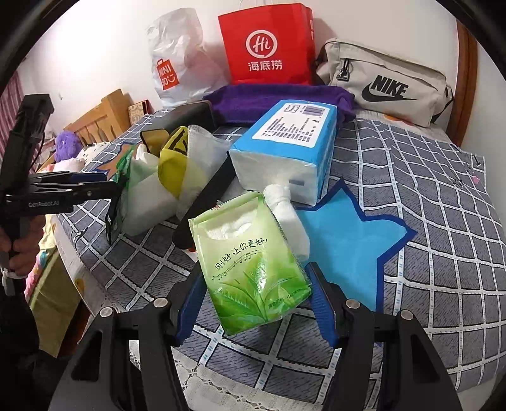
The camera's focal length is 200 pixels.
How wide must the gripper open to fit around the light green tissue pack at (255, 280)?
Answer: 48 millimeters
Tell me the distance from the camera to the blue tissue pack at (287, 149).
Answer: 168 millimeters
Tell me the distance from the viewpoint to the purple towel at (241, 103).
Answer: 435 millimeters
